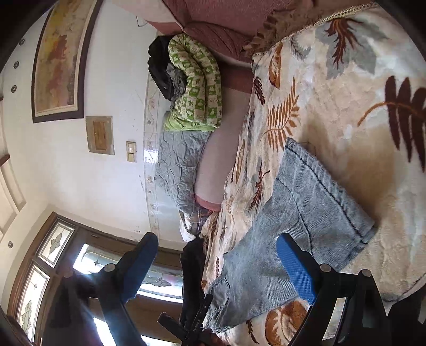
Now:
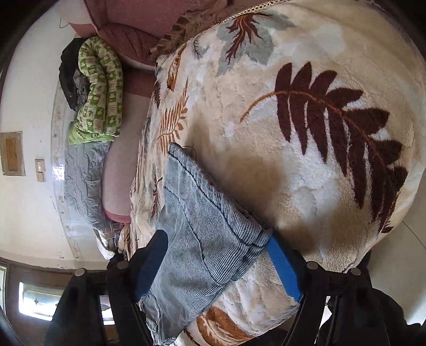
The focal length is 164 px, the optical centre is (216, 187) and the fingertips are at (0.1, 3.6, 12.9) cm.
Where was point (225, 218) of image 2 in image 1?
[344, 211]
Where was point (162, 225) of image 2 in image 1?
[266, 216]
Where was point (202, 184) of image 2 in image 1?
[324, 178]
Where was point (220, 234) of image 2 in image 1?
[333, 226]
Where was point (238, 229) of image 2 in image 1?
[356, 220]
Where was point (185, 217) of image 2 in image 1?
[296, 209]
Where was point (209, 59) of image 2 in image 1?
[315, 61]
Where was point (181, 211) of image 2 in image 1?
[292, 203]
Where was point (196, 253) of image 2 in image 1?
[303, 244]
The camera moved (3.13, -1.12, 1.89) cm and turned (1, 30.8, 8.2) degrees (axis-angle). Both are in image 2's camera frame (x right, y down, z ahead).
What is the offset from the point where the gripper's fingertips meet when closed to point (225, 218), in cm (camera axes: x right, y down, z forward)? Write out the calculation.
Match in image 1: (344, 211)
Lens distortion: large, but it has little effect on this depth
With the camera's turn undone = (344, 211) rotated by (-1, -30.8, -8.2) degrees = (239, 200)
Disparity in y = 200 − 218 = -18 px
Pixels from centre = 200 − 187 = 13 px
Depth = (focal length × move down − pixels from centre × move ahead) ÷ disparity = (164 × (-1.12) − 13 × 1.89) ÷ (-18) = (-183.68 − 24.57) ÷ (-18) = -208.25 ÷ (-18) = 11.6 cm
Right of the camera = (x − centre x) × depth ÷ focal length = (225 − 216) × 11.6 ÷ 164 = 0.6 cm
Down from the camera = (y − centre y) × depth ÷ focal length = (218 − 187) × 11.6 ÷ 164 = 2.2 cm
Offset = (right, down, depth) − fingertips = (0.6, 2.2, 11.6) − (0.1, 3.6, 12.9) = (0.5, -1.4, -1.3) cm
Would closing now pinch that exact spot? maybe
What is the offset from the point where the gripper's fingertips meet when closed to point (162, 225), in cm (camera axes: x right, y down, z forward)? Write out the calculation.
Match in image 1: (266, 216)
Lens distortion: too large to triangulate
Depth ≈ 25.3 cm
Right of the camera ≈ -8.7 cm
Down from the camera ≈ 6.2 cm
Offset = (right, down, depth) − fingertips = (-8.7, 6.2, 25.3) − (0.1, 3.6, 12.9) = (-8.8, 2.6, 12.4) cm
Would closing now pinch that exact spot? no
